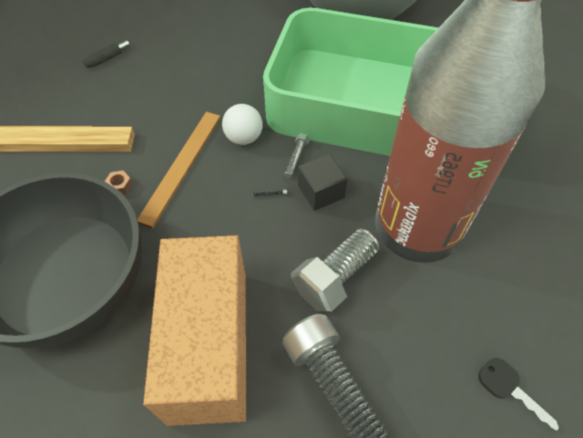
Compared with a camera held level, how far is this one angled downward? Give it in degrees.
~57°

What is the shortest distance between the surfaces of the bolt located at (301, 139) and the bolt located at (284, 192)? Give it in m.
~0.011 metres

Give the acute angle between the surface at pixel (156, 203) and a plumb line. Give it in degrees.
~90°

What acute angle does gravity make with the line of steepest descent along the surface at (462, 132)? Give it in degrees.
~0°

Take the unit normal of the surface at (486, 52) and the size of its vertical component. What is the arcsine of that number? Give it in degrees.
~25°

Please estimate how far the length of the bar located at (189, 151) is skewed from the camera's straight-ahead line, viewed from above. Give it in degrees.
~21°

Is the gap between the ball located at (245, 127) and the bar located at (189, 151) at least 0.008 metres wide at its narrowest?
yes

